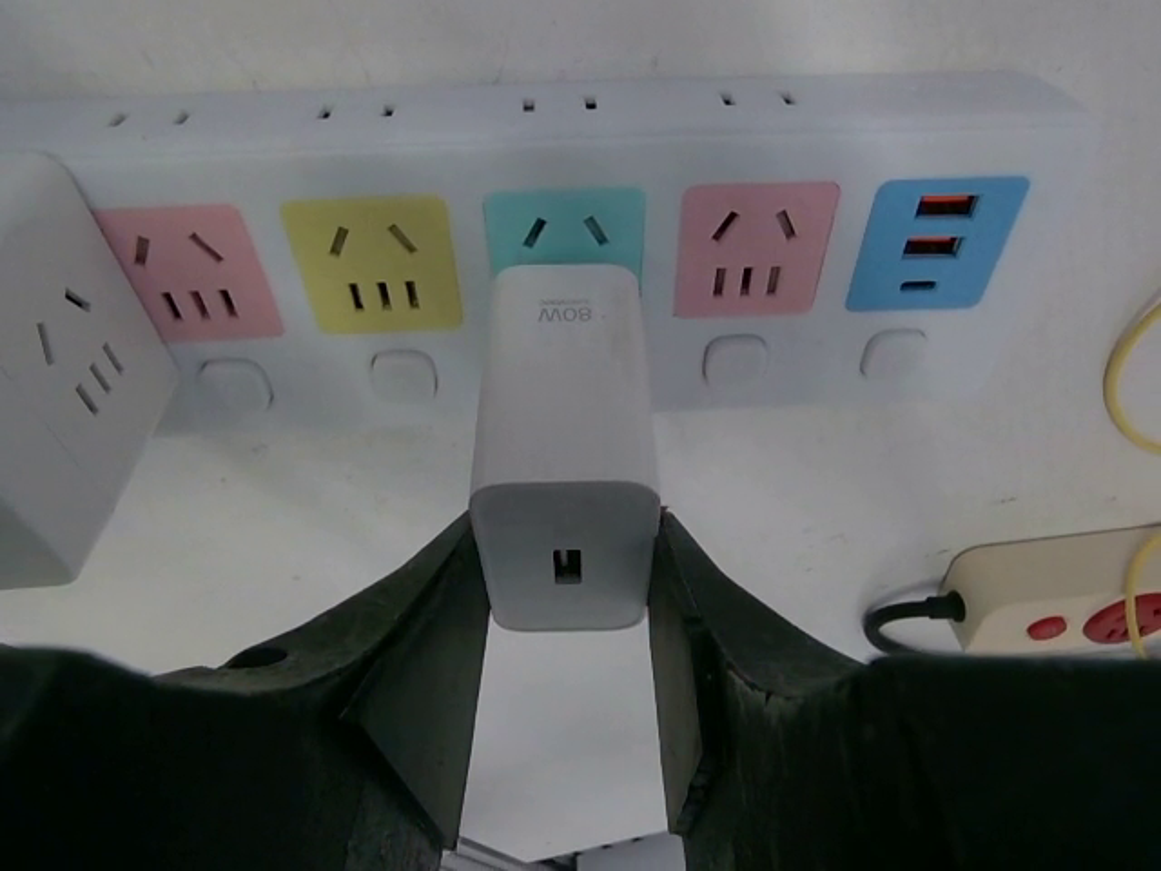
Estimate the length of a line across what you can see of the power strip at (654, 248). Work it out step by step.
Actual size ≈ 20.1 cm
Edge pixels: (124, 266), (1050, 236)
Size in the image = √((1050 - 124)² + (266 - 236)²) = 926 px
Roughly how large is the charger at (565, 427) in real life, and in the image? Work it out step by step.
Actual size ≈ 7.5 cm
Edge pixels: (565, 265), (565, 628)
Size in the image = 628 - 265 = 363 px
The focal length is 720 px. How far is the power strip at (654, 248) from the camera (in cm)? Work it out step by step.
Depth = focal length × actual size / size in the image = 720 × 20.1 / 926 = 15.6 cm
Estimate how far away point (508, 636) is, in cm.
32.9
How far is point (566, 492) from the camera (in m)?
0.118
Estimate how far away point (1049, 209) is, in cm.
15.1
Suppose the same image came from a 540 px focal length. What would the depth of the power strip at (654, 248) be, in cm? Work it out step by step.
Depth = focal length × actual size / size in the image = 540 × 20.1 / 926 = 11.7 cm
